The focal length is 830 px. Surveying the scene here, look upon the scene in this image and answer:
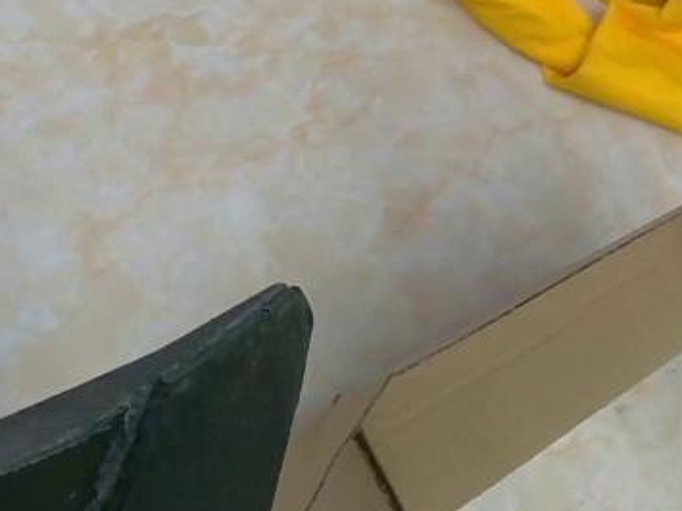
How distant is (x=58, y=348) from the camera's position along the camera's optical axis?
504 mm

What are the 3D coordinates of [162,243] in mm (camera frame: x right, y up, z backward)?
(-103, 9, -540)

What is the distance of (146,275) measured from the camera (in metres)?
0.530

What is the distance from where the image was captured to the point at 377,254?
57.1cm

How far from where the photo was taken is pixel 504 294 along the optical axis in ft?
1.908

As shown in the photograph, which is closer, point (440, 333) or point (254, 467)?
point (254, 467)

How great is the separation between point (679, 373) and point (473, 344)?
12.19 inches

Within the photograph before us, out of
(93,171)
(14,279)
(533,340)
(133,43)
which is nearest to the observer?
(533,340)

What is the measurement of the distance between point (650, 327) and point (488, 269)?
209mm

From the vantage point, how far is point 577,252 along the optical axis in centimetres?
61.1

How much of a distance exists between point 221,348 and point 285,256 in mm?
438

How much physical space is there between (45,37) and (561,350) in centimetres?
39.4

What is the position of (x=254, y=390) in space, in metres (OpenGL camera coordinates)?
(-0.012, -0.019, -0.129)

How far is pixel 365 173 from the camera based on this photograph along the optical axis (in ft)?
1.944

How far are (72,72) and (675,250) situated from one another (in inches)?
15.41

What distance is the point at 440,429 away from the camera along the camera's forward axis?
0.341 meters

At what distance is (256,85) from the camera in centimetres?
59.9

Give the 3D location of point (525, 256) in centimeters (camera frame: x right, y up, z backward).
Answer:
(13.5, -0.1, -59.8)

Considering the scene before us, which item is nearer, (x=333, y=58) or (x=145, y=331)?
(x=145, y=331)

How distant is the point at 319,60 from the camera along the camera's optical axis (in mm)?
621

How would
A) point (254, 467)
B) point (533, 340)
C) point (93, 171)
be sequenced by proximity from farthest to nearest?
point (93, 171) > point (533, 340) > point (254, 467)

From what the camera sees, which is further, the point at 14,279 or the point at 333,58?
the point at 333,58

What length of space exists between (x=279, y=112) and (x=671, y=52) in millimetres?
361
